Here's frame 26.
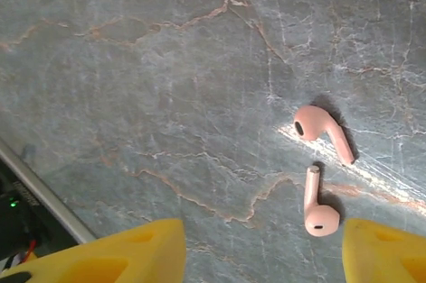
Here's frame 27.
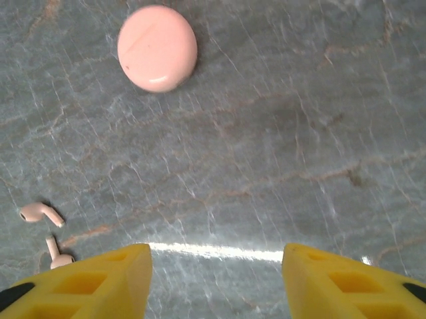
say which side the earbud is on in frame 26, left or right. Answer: Right.
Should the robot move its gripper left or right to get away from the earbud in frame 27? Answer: Right.
